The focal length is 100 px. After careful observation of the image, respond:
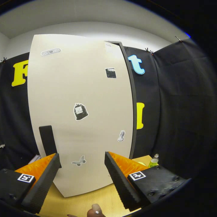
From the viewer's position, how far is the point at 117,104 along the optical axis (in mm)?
348

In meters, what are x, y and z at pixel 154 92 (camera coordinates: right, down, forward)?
(0.486, -0.182, 0.943)

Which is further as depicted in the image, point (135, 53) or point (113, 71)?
point (135, 53)

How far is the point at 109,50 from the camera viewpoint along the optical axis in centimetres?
33.1

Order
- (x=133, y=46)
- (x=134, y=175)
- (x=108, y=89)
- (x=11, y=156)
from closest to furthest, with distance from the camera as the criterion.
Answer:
(x=134, y=175), (x=108, y=89), (x=11, y=156), (x=133, y=46)

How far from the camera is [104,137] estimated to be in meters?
0.334

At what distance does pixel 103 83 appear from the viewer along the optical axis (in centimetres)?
32.2

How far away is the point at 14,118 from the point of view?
558 millimetres

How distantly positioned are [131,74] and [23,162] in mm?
1241

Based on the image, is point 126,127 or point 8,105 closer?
point 126,127

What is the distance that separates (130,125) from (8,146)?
3.528ft

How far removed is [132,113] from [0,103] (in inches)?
41.38

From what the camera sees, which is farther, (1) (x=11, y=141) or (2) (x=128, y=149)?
(1) (x=11, y=141)

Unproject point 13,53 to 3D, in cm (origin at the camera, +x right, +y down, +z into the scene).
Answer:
(-101.5, -80.3, 54.6)

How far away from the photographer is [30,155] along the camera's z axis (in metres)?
0.614

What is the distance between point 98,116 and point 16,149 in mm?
938

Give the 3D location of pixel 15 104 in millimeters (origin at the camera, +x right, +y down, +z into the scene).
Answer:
(-779, -56, 563)

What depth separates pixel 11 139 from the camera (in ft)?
1.743

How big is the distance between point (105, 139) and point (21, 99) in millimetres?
776

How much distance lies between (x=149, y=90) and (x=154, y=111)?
24.6 centimetres

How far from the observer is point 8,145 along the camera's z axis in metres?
0.503

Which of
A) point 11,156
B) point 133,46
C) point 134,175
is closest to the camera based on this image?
point 134,175

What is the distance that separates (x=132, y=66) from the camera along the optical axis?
0.874 meters
